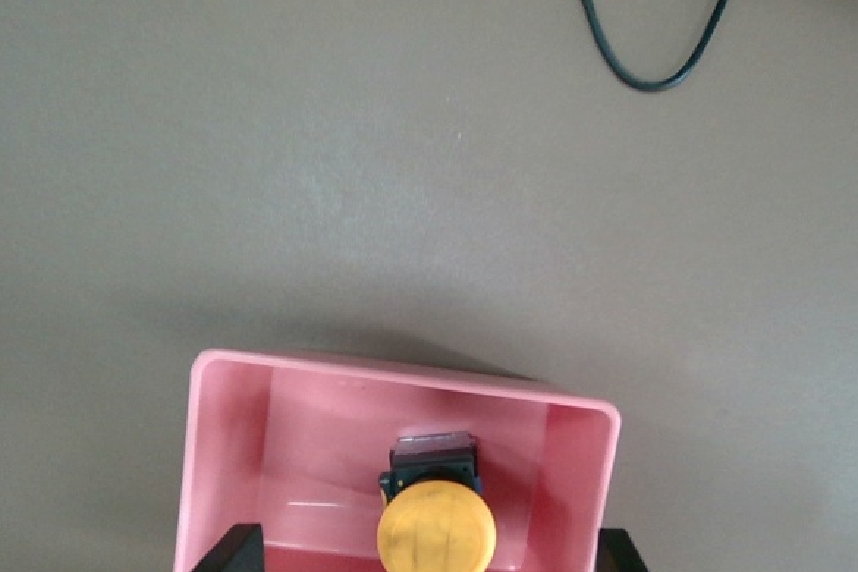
Operator: Which side should I shove the pink bin near column 291, row 434 from, right or left, so it slides out of the frame across the more distant side edge?
Robot: left
Operator: Relative to the pink bin near column 291, row 434, is the camera's pointing error a leftward one?
Robot: no
